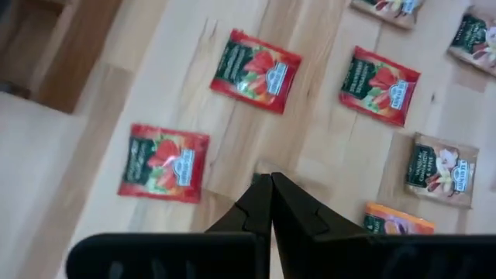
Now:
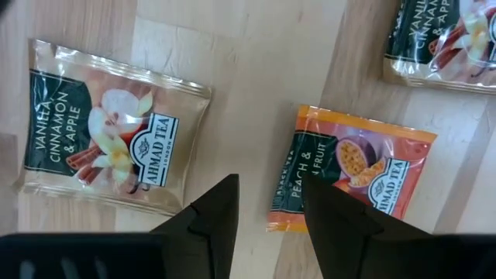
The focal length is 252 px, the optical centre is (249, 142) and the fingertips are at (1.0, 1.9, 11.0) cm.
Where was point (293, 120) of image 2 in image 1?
[364, 208]
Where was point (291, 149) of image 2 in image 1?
[363, 222]
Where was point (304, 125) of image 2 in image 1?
[370, 211]
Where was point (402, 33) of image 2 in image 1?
[412, 174]
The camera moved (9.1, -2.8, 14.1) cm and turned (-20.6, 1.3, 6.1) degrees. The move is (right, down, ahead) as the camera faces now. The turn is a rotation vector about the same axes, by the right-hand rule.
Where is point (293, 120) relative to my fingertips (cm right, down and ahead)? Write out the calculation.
In image 1: (364, 208)
Lens distortion: small
With the camera's turn undone = (364, 208) rotated by (20.6, -1.3, -6.1) degrees = (356, 104)
Disparity in x = 356 − 293 = 63 px
Pixels from centre = 356 − 249 = 107 px
Depth = (focal length × move right − pixels from centre × move ahead) ÷ disparity = (252 × 9.1 − 107 × 14.1) ÷ 63 = (2293.2 − 1508.7) ÷ 63 = 784.5 ÷ 63 = 12.5 cm
Right of the camera = (x − centre x) × depth ÷ focal length = (293 − 249) × 12.5 ÷ 252 = 2.2 cm
Down from the camera = (y − centre y) × depth ÷ focal length = (120 − 142) × 12.5 ÷ 252 = -1.1 cm
Offset = (right, down, depth) − fingertips = (2.2, -1.1, 12.5) − (1.0, 1.9, 11.0) = (1.2, -3.0, 1.5) cm
Would the fingertips close on that exact spot? no
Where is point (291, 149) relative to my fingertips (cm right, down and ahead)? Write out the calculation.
In image 1: (363, 222)
Lens distortion: small
With the camera's turn undone = (363, 222) rotated by (20.6, -1.3, -6.1) degrees = (355, 117)
Disparity in x = 355 − 291 = 64 px
Pixels from centre = 355 − 249 = 106 px
Depth = (focal length × move right − pixels from centre × move ahead) ÷ disparity = (252 × 9.1 − 106 × 14.1) ÷ 64 = (2293.2 − 1494.6) ÷ 64 = 798.6 ÷ 64 = 12.5 cm
Right of the camera = (x − centre x) × depth ÷ focal length = (291 − 249) × 12.5 ÷ 252 = 2.1 cm
Down from the camera = (y − centre y) × depth ÷ focal length = (149 − 142) × 12.5 ÷ 252 = 0.3 cm
Offset = (right, down, depth) − fingertips = (2.1, 0.3, 12.5) − (1.0, 1.9, 11.0) = (1.1, -1.6, 1.5) cm
Would the fingertips close on that exact spot? no
